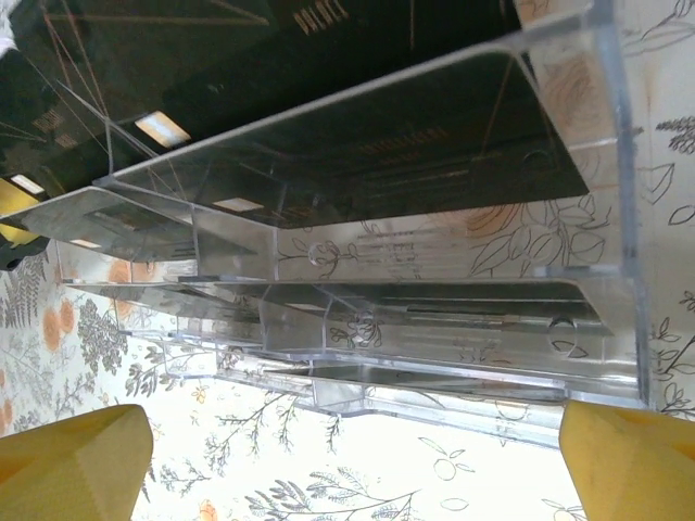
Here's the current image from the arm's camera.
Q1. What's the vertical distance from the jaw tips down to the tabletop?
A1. around 67 mm

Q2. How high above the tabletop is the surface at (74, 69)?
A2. around 104 mm

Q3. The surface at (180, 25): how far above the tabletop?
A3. around 100 mm

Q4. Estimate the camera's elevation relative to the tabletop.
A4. around 141 mm

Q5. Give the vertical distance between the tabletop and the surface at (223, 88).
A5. around 90 mm

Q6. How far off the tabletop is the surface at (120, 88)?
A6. around 98 mm

